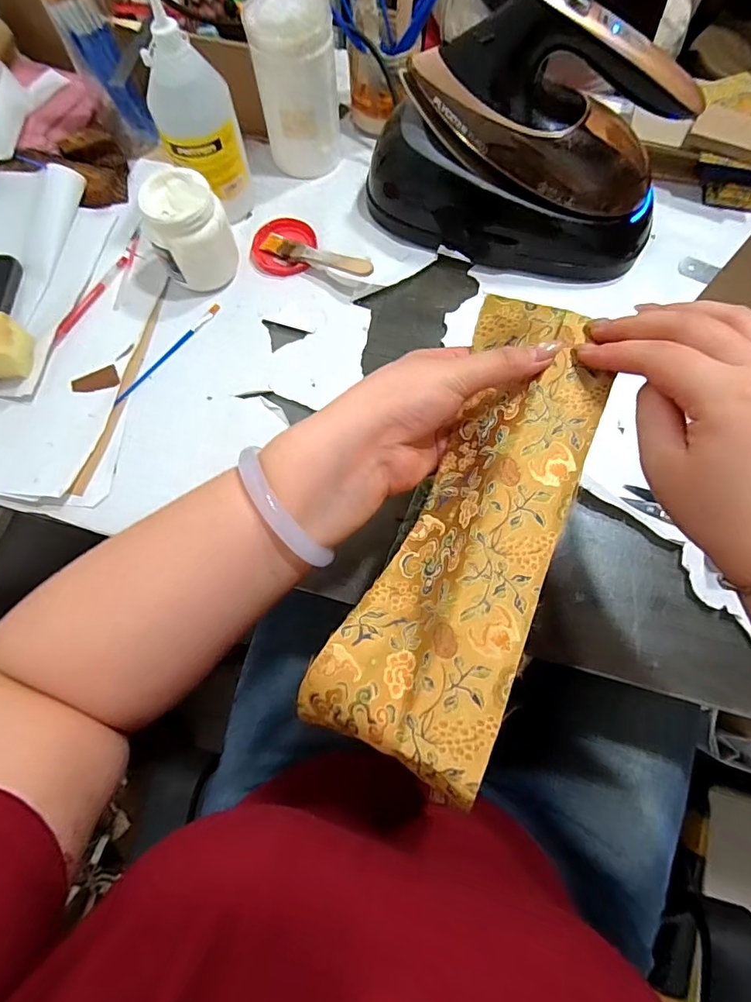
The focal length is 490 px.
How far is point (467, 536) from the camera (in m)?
0.27
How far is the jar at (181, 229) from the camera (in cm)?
49.7
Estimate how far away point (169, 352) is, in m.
0.50
